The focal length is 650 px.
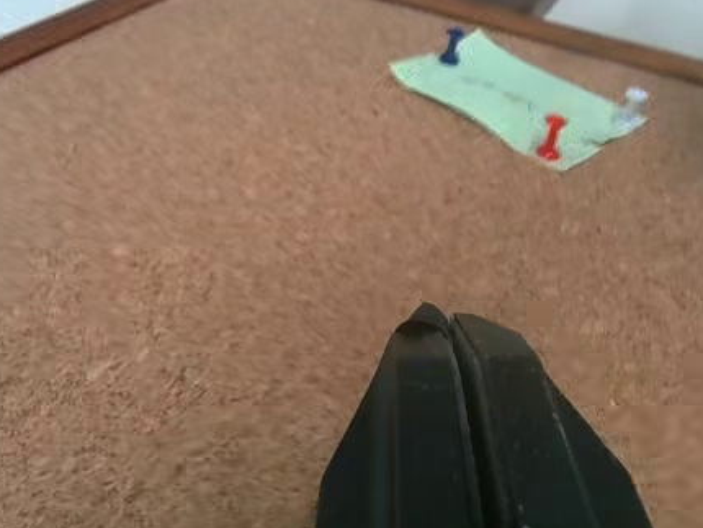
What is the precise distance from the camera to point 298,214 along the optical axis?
0.553 feet

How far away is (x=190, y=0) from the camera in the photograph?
0.274 m

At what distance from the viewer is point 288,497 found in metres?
0.111

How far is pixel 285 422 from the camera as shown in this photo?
0.402ft

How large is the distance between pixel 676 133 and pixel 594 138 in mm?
30

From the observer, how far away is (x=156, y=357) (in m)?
0.133

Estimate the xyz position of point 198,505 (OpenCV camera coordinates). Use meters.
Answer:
(-0.026, 0.041, 0.110)

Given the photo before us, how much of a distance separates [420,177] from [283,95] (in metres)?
0.061

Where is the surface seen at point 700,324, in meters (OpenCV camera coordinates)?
(0.080, 0.014, 0.142)

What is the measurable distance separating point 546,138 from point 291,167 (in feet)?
0.250

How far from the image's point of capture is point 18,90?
8.42 inches

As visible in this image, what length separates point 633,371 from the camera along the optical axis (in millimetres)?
132

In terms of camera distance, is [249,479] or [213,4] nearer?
[249,479]

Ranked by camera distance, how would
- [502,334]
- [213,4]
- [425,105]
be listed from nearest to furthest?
[502,334] < [425,105] < [213,4]

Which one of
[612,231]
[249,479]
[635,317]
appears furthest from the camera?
[612,231]

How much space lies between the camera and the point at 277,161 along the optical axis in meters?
0.186

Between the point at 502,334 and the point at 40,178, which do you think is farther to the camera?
the point at 40,178

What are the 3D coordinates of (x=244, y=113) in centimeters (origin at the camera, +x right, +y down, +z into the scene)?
(-3.3, -4.7, 20.6)

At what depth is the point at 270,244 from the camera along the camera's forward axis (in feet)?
0.524

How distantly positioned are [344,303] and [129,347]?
4.6 centimetres

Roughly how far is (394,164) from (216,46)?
0.318 feet
